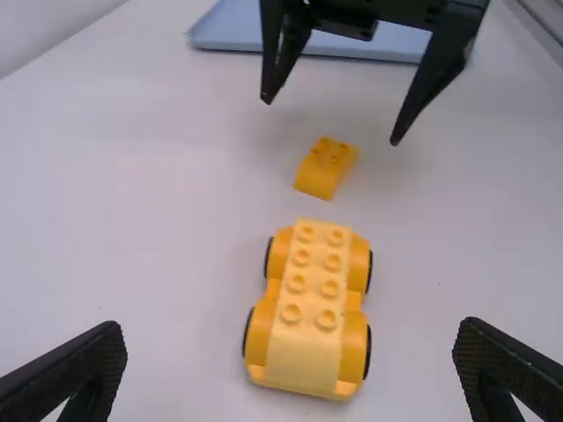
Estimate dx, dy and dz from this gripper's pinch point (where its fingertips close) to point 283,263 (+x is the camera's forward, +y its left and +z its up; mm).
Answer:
(95, 3, 7)

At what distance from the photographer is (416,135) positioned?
32.4 cm

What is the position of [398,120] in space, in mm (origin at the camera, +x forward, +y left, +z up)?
(213, -68, 59)

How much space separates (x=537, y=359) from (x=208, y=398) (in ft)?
0.486

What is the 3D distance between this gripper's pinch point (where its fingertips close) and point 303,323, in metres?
0.063

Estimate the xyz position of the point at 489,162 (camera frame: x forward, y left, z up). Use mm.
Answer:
(298, -175, 46)

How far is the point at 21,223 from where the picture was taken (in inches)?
9.72

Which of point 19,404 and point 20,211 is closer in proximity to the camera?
point 19,404

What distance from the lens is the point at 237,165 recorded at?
11.50 inches

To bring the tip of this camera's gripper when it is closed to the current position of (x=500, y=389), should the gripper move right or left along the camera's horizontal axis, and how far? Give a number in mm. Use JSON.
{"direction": "right", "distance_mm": 50}

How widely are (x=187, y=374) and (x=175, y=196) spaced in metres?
0.137

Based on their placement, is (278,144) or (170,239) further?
(278,144)

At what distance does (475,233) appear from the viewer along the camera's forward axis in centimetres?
24.2

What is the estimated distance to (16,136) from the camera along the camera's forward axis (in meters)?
0.323

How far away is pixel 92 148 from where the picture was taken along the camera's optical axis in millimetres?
310

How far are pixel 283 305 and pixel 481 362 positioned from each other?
91mm

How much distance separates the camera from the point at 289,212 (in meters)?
0.255

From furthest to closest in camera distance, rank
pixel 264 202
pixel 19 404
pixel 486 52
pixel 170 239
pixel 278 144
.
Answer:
pixel 486 52 → pixel 278 144 → pixel 264 202 → pixel 170 239 → pixel 19 404

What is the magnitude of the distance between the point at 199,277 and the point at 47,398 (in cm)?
15.1

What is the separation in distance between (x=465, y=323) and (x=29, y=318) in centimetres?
22.6

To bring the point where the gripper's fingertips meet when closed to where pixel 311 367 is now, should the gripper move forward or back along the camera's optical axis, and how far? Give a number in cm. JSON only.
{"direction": "forward", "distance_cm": 5.6}

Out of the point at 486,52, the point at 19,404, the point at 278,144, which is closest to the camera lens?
the point at 19,404

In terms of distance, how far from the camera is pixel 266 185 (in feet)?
0.903

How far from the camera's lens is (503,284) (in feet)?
0.703

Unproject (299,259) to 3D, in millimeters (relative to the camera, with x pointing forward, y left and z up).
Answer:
(176, -5, -23)

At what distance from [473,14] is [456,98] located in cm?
21.1

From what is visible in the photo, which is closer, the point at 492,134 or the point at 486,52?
the point at 492,134
